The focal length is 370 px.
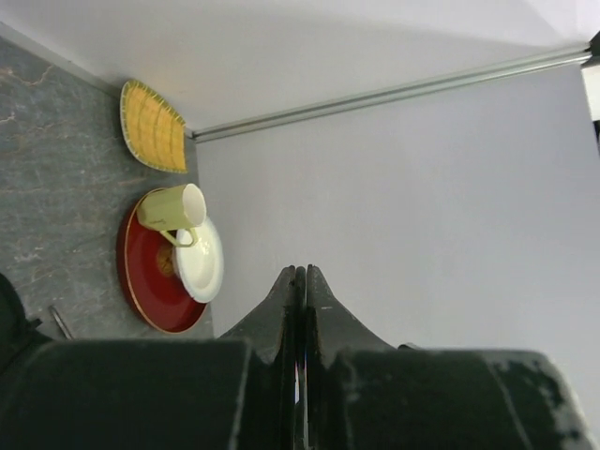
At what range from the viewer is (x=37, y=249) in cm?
50.0

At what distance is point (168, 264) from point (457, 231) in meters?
0.648

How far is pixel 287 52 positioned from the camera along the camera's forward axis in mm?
681

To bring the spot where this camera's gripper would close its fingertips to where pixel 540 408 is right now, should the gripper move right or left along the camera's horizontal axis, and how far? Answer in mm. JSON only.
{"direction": "right", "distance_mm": 21}

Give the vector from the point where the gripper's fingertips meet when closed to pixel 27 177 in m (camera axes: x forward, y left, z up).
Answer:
(0.352, 0.381, 0.086)

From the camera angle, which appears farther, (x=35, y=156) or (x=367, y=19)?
(x=367, y=19)

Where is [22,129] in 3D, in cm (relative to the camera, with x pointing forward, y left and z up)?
(50.3, 39.2, 13.4)

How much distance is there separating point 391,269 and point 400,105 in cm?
39.9

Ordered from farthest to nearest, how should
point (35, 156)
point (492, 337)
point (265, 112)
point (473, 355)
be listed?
point (265, 112)
point (492, 337)
point (35, 156)
point (473, 355)

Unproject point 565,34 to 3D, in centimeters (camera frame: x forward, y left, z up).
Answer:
(74.2, -53.1, 39.2)

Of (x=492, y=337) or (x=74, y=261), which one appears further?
(x=492, y=337)

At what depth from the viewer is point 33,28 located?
0.526 m

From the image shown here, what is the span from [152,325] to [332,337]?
67.4 cm

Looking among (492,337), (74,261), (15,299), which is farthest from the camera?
(492,337)

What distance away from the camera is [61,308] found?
1.714 ft

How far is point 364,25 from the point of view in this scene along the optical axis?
635mm

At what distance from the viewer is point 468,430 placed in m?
0.029

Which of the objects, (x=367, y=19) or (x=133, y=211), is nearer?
(x=367, y=19)

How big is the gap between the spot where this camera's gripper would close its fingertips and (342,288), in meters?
0.768

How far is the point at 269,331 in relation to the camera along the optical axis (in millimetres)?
82

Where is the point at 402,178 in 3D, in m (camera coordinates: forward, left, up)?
(0.883, -0.233, 0.115)

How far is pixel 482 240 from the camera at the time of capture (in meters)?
0.834

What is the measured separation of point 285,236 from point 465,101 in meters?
0.540

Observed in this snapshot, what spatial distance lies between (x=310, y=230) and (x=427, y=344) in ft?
1.263

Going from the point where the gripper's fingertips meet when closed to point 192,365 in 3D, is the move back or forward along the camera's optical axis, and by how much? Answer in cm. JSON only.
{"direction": "back", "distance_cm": 11.6}

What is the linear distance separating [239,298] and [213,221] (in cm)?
21.6

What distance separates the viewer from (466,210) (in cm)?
84.6
